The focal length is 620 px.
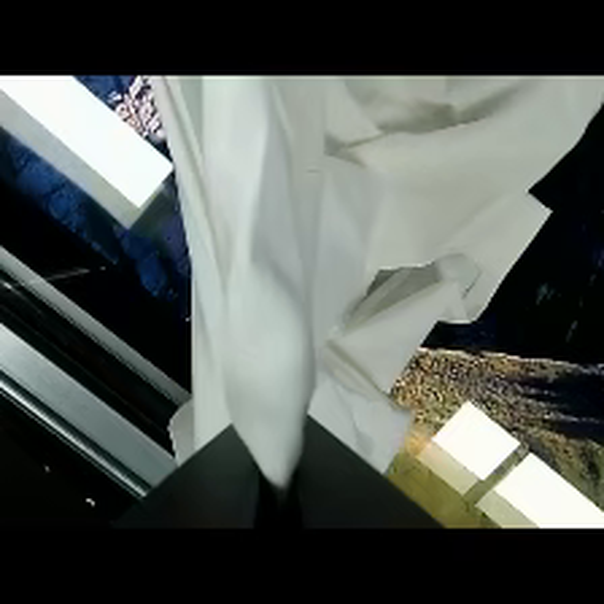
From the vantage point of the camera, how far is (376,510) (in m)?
0.127

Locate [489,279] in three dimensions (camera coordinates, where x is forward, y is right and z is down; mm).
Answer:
(421, 154, -38)

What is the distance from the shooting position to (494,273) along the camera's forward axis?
419 millimetres

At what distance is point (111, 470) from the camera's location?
1.514 ft

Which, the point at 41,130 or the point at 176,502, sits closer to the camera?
the point at 176,502

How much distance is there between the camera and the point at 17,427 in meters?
0.456

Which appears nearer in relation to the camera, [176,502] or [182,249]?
[176,502]

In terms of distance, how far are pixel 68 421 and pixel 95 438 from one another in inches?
0.91

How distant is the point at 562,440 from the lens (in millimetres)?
446

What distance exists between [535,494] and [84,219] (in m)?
0.379

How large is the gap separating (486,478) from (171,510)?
380 millimetres

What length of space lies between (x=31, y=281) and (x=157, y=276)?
0.091 metres

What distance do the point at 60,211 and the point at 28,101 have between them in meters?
0.073

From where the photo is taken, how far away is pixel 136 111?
40.8cm

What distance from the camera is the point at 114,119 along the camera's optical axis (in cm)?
41.0

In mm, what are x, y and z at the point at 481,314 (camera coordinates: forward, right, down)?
(428, 152, -15)

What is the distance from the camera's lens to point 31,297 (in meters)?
0.438

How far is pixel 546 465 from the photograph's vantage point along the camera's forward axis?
45.0 cm

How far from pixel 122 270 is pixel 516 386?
29.0cm

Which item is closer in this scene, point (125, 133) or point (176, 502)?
point (176, 502)

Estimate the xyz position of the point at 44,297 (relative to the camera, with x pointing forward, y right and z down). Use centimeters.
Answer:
(43.8, -15.5, -2.7)
